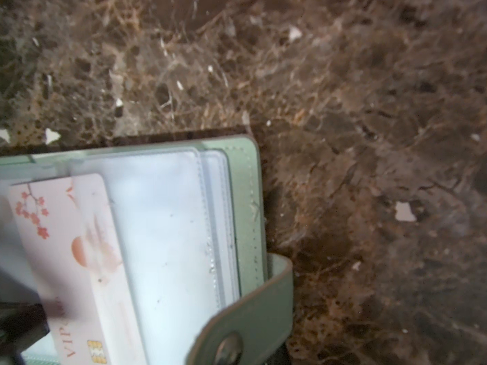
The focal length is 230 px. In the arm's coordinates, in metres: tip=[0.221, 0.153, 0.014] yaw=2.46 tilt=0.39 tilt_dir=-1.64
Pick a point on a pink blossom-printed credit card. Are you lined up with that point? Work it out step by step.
Pink blossom-printed credit card: pixel (73, 255)
Going straight down, the gripper lands at: (264, 336)
Offset right in the picture ≈ -0.083 m
Offset up in the picture ≈ 0.031 m
Picture right, in the arm's axes = (cos(yaw), sin(yaw)) = (cos(2.46), sin(2.46)) = (-0.777, 0.630)
Picture up, in the arm's axes = (-sin(yaw), cos(yaw)) = (-0.630, -0.777)
Move = offset right × picture right + offset up × picture up = -0.083 × (-0.777, 0.630) + 0.031 × (-0.630, -0.777) = (0.045, -0.076) m
Goal = tip + move = (0.221, 0.153) + (0.045, -0.076) = (0.266, 0.077) m
Distance to move = √(0.045² + (-0.076)²) = 0.088 m
Lined up (within 0.02 m)? 0.088 ≥ 0.02, so no
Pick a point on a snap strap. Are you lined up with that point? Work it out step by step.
Snap strap: pixel (243, 337)
Going straight down, the gripper lands at: (264, 336)
Offset right in the picture ≈ 0.002 m
Offset up in the picture ≈ 0.022 m
Picture right, in the arm's axes = (cos(yaw), sin(yaw)) = (cos(2.46), sin(2.46)) = (-0.777, 0.630)
Picture up, in the arm's axes = (-sin(yaw), cos(yaw)) = (-0.630, -0.777)
Move = offset right × picture right + offset up × picture up = 0.002 × (-0.777, 0.630) + 0.022 × (-0.630, -0.777) = (-0.015, -0.016) m
Goal = tip + move = (0.221, 0.153) + (-0.015, -0.016) = (0.206, 0.137) m
Distance to move = √((-0.015)² + (-0.016)²) = 0.022 m
Lined up (within 0.02 m)? 0.022 ≥ 0.02, so no
